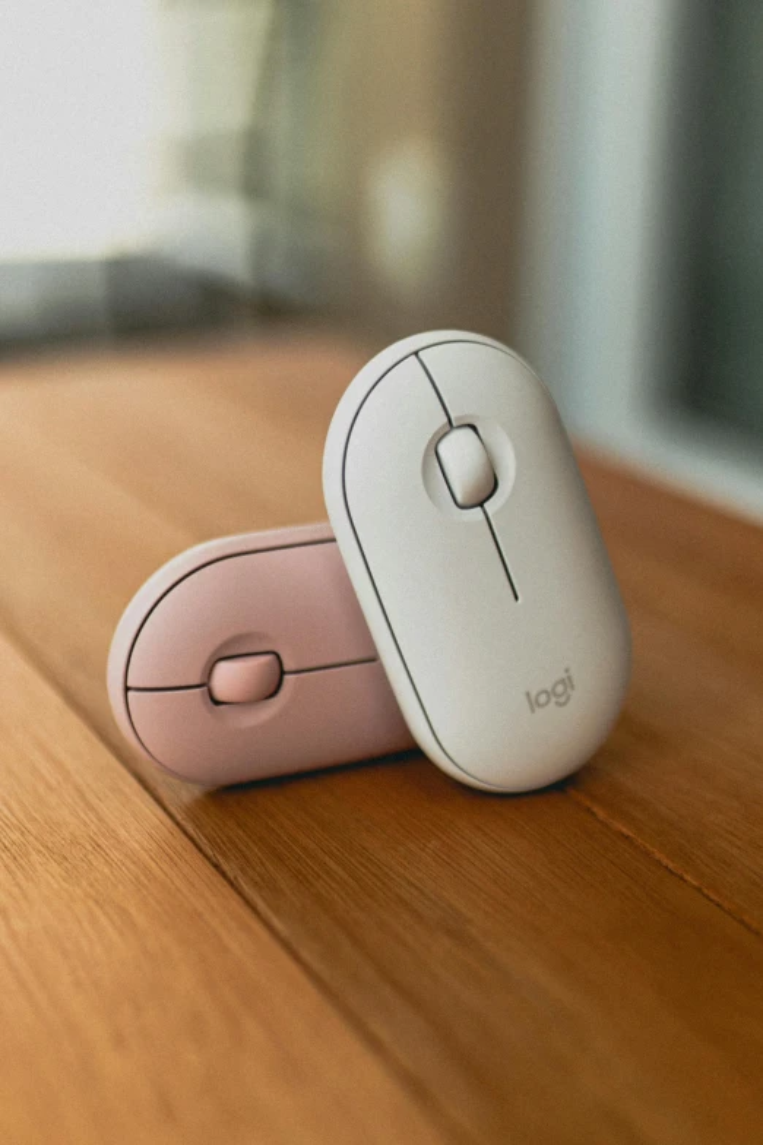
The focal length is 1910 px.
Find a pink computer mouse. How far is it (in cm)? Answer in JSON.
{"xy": [252, 663], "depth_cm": 44.5}
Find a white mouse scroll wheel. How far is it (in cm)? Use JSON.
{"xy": [467, 467], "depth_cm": 43.0}
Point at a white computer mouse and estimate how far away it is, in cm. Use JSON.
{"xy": [477, 559], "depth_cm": 43.3}
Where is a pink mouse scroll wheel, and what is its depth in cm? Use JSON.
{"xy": [246, 679], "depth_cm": 44.5}
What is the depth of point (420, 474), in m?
0.429
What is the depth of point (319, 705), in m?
0.454
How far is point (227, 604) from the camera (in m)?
0.442
